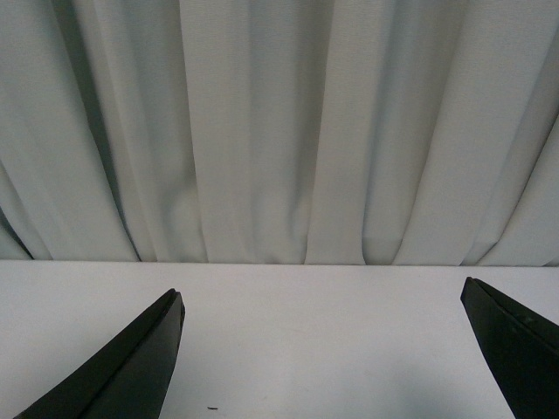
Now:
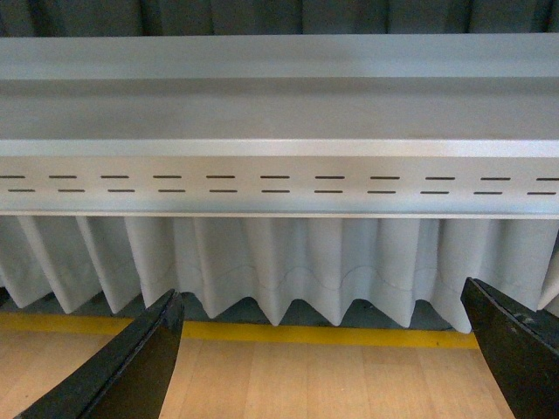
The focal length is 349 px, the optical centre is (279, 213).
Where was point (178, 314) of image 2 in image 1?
on the gripper
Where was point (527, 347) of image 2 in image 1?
on the gripper
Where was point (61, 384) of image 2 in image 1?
on the gripper
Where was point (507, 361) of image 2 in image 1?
on the gripper
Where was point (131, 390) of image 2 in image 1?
on the gripper
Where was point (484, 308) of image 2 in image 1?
on the gripper
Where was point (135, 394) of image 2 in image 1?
on the gripper
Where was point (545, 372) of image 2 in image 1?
on the gripper
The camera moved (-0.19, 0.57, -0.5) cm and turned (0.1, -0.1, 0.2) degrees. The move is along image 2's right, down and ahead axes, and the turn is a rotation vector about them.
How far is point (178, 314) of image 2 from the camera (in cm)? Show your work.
Match in image 1: it moves with the camera, so can't triangulate
Estimated depth ~ 9.6 cm
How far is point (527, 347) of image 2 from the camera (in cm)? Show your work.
Match in image 1: it moves with the camera, so can't triangulate
Estimated depth ~ 7.5 cm
